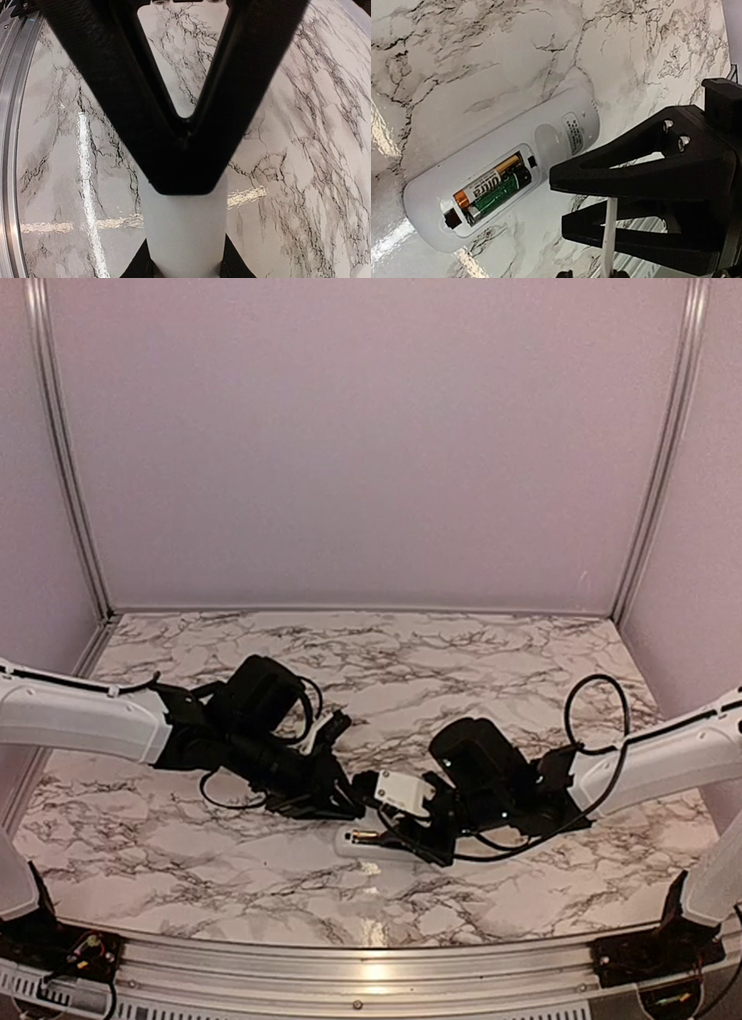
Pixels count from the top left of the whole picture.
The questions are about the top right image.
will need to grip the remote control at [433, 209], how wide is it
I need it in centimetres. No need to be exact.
4 centimetres

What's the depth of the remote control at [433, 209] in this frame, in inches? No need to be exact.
5 inches

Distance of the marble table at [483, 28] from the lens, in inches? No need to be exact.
6 inches

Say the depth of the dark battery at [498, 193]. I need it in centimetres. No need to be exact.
15 centimetres

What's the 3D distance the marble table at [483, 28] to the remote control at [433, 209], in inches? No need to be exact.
4 inches

